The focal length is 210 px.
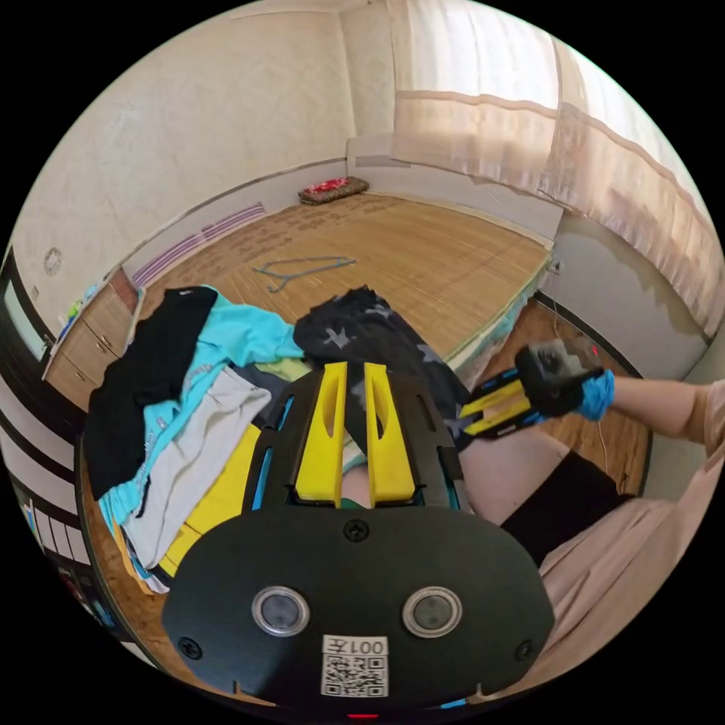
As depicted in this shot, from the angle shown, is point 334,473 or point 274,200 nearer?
point 334,473

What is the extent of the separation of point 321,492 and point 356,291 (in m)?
0.52

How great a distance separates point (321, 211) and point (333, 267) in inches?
35.97

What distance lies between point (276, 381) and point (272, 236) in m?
1.07

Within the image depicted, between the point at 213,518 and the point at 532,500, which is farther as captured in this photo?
the point at 213,518

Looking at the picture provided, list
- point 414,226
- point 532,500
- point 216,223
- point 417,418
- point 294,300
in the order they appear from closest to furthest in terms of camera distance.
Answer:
point 417,418 → point 532,500 → point 294,300 → point 414,226 → point 216,223

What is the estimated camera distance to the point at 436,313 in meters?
0.51

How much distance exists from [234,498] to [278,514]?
0.34 m

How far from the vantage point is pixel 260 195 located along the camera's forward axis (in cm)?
126.6

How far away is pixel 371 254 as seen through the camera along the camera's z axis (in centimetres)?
73.1

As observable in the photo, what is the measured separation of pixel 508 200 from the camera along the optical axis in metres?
0.85

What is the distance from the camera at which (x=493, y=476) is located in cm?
25.3

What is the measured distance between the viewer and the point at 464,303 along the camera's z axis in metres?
0.53

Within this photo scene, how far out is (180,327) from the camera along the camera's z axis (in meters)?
0.37

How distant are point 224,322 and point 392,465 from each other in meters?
0.54

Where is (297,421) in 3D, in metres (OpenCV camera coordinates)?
(-0.028, 0.022, 0.083)

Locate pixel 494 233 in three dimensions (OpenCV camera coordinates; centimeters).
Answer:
(64.5, -67.0, 82.3)

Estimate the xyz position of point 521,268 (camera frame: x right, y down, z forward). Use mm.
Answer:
(603, -384, 638)

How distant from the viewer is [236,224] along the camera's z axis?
129.0 cm

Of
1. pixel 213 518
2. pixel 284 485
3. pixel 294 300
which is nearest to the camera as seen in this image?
pixel 284 485

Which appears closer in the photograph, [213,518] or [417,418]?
[417,418]

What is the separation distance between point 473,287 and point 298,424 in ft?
2.18

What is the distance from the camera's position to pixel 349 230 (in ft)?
3.01
